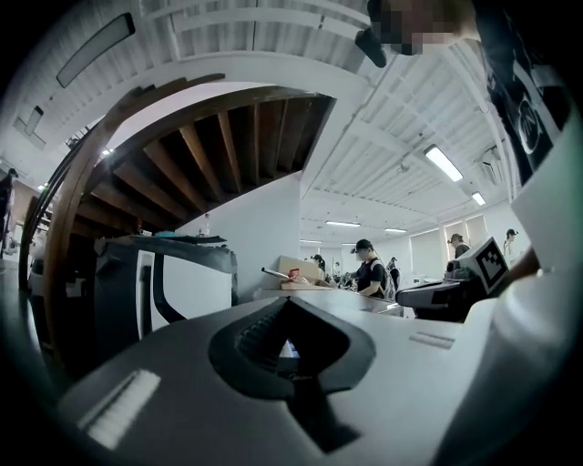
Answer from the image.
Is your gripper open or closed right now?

I can't clearly tell from this view whether my gripper is open or closed.

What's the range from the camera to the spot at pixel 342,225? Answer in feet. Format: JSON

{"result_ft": 15.9}

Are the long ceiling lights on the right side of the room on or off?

They are on.

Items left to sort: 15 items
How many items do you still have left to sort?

I have 15 items left to sort.

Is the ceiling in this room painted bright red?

No, it's white.

